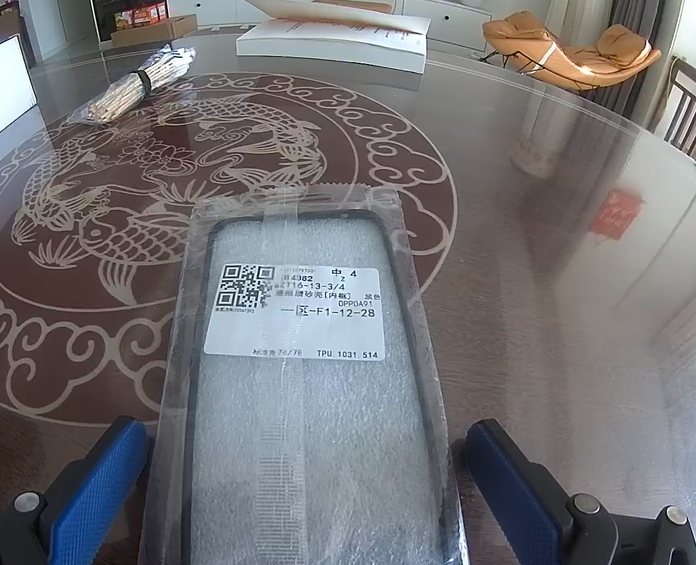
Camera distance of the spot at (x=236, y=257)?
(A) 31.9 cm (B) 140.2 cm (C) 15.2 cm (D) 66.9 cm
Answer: (C) 15.2 cm
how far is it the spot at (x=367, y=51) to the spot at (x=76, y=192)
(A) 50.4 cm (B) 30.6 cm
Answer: (B) 30.6 cm
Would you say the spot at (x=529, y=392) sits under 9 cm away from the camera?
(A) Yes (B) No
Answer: (B) No
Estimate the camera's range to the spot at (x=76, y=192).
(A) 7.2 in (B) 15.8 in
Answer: (A) 7.2 in
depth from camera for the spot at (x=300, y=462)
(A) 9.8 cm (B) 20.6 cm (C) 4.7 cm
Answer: (A) 9.8 cm
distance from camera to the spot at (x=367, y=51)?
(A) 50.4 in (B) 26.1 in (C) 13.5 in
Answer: (C) 13.5 in
